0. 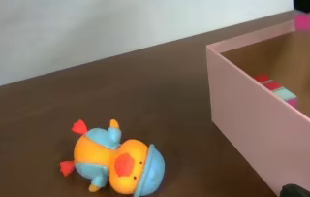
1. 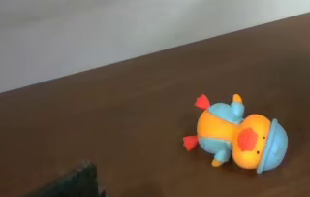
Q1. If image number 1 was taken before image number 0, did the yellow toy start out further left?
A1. no

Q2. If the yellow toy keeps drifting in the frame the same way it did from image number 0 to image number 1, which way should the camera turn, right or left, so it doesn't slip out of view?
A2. right

